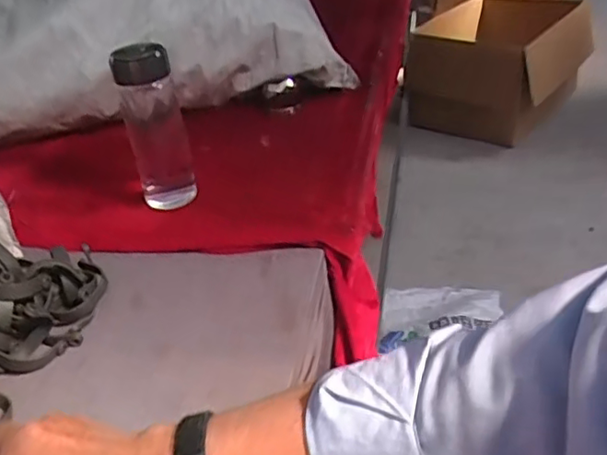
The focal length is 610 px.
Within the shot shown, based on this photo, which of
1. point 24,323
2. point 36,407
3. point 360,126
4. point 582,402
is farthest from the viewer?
point 360,126

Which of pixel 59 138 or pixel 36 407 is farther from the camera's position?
pixel 59 138

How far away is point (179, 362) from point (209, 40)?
0.61 meters

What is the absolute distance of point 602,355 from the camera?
275mm

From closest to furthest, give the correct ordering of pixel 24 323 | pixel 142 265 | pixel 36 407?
pixel 36 407, pixel 24 323, pixel 142 265

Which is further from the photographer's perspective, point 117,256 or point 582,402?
point 117,256

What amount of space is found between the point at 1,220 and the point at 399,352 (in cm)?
47.9

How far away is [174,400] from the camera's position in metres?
0.55

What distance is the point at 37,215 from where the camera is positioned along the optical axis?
0.80 m

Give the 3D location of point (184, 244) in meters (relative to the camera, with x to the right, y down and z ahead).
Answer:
(-0.146, 0.021, 0.744)

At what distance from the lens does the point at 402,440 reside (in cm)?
33.2

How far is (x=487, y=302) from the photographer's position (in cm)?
157.9

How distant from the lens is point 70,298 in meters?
0.67

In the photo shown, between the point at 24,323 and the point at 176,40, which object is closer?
the point at 24,323

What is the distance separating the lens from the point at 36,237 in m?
0.79

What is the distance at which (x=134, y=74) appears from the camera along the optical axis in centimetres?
73.3

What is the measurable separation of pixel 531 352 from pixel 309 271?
0.41m

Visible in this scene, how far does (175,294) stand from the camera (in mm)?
666

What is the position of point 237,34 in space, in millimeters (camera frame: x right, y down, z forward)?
(-112, -327, 1028)

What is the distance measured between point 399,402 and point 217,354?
0.943ft

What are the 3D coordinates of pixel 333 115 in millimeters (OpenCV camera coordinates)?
(54, -201, 1095)

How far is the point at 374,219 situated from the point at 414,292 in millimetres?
703

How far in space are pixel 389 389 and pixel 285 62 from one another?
82.2cm
